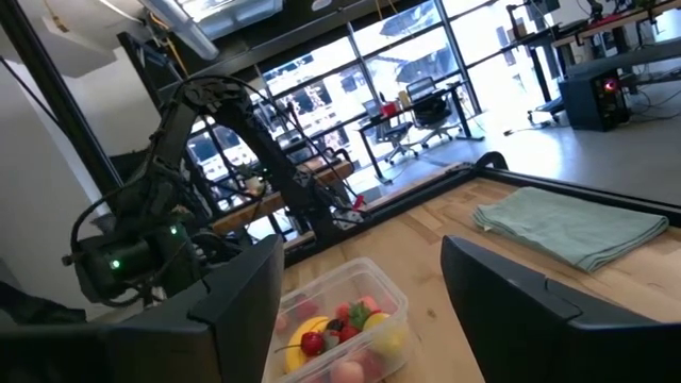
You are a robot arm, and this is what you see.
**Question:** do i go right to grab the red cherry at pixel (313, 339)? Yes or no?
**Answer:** No.

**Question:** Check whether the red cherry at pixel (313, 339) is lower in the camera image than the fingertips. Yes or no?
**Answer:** Yes.

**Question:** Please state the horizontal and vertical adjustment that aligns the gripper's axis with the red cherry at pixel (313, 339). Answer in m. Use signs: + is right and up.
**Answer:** [-0.04, -0.24]

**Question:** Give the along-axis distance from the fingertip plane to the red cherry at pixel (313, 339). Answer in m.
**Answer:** 0.21

